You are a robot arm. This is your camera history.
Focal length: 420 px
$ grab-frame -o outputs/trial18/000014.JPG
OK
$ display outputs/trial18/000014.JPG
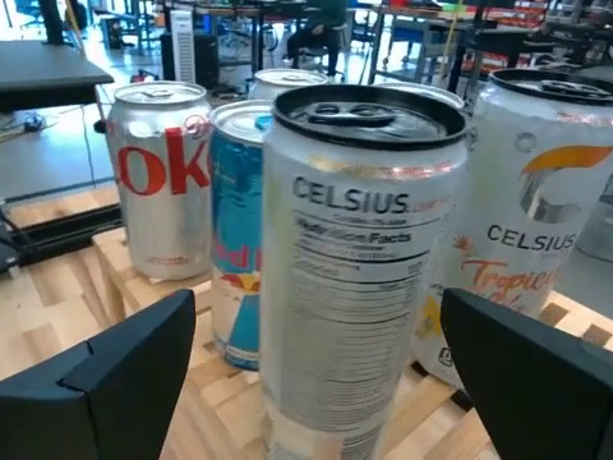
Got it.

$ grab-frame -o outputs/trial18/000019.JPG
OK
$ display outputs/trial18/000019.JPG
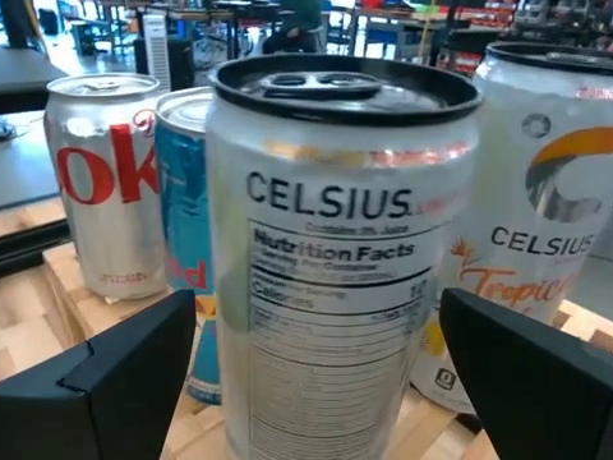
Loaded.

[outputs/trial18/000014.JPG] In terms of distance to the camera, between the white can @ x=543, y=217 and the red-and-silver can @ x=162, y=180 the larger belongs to the red-and-silver can.
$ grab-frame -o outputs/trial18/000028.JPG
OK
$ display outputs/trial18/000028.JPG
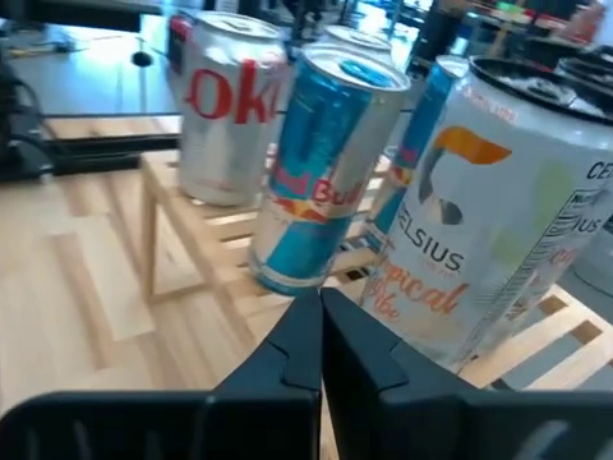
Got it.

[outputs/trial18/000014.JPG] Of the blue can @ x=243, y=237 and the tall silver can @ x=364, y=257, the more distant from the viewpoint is the blue can.
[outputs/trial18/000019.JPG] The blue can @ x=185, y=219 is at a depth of 5.6 inches.
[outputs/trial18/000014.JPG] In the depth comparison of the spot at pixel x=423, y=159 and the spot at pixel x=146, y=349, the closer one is the spot at pixel x=146, y=349.
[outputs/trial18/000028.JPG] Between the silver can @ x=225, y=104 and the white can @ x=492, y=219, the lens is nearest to the white can.
